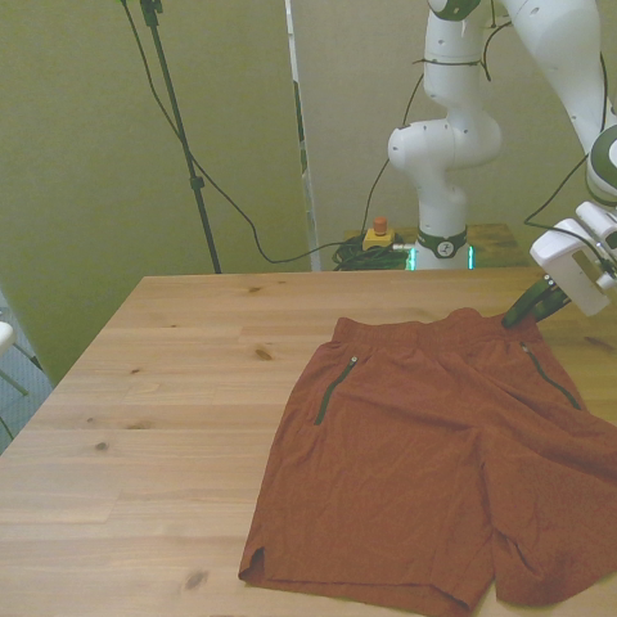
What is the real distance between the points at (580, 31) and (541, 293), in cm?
36.7
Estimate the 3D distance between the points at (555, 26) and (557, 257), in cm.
32.3
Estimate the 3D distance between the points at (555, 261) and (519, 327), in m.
0.141
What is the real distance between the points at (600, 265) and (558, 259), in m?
0.083
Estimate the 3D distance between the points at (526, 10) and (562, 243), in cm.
34.1
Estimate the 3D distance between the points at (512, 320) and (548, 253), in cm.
12.9
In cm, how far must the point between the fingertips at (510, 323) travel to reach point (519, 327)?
1.6
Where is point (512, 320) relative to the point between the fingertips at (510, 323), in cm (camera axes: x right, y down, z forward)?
-0.5, -0.5, -2.4
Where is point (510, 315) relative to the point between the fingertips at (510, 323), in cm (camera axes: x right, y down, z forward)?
-0.6, -1.2, -2.1
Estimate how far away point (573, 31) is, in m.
0.695
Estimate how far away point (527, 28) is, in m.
0.719
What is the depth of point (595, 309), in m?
0.783
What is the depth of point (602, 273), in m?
0.727
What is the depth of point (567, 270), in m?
0.696
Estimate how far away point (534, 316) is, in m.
0.772
